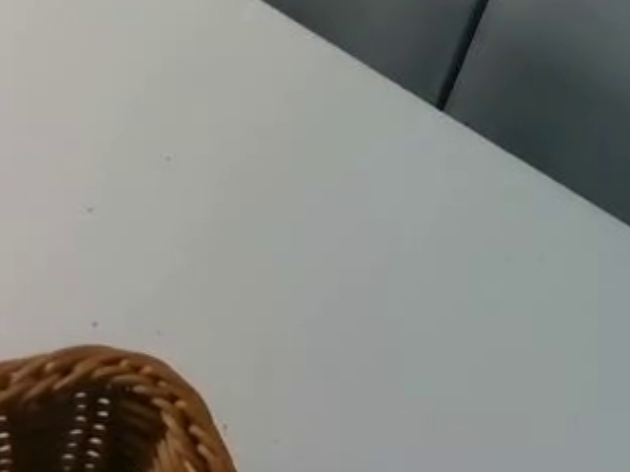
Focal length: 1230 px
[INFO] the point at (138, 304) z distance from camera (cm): 48
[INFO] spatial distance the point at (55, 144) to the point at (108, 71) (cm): 4
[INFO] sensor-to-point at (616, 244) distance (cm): 53
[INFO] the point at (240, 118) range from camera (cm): 53
